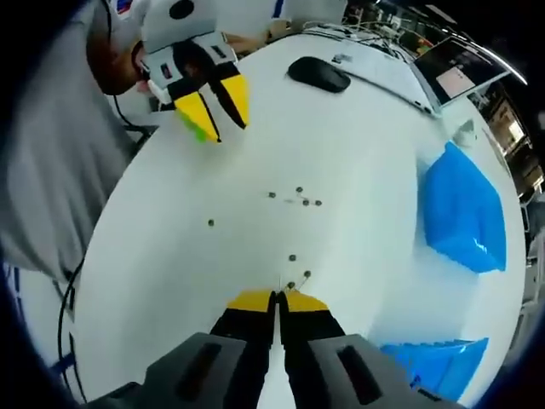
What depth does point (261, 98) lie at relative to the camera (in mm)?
209

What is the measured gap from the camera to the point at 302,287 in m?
0.12

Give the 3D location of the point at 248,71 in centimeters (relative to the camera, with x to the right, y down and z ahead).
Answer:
(-5.0, -23.5, 24.7)

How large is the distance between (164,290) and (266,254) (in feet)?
0.31

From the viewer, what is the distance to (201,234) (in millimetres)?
139

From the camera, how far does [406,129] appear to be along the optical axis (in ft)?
0.66

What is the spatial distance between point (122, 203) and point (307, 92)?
0.919ft

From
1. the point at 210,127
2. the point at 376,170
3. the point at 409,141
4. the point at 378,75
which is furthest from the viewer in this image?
the point at 378,75

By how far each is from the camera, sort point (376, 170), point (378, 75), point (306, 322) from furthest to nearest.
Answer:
point (378, 75), point (376, 170), point (306, 322)

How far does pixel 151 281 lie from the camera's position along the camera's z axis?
0.12 m

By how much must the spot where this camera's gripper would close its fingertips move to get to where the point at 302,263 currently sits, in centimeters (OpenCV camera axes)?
(0.8, -1.1, 0.4)

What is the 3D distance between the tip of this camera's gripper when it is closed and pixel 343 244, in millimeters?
50

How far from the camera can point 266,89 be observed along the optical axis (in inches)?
8.59

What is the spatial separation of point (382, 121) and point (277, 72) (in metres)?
0.19

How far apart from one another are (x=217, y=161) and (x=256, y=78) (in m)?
0.17

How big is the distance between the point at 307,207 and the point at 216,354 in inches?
4.97

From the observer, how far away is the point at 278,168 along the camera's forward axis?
164 mm

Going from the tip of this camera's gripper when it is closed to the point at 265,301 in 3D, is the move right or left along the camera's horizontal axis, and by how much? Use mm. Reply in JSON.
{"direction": "left", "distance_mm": 18}

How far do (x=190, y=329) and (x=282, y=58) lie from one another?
0.44 metres

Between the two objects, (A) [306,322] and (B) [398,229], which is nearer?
(A) [306,322]

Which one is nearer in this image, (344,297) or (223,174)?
(344,297)

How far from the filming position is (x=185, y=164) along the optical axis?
16.6 centimetres

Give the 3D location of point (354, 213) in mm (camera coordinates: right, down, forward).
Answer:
(69, 7, 149)

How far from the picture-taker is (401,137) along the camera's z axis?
193 millimetres

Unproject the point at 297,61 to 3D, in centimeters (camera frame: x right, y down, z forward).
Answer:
(3.3, -22.8, 21.6)

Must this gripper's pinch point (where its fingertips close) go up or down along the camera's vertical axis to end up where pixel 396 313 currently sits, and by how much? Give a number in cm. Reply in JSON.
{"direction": "down", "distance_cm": 4.1}

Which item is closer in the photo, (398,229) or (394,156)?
(398,229)
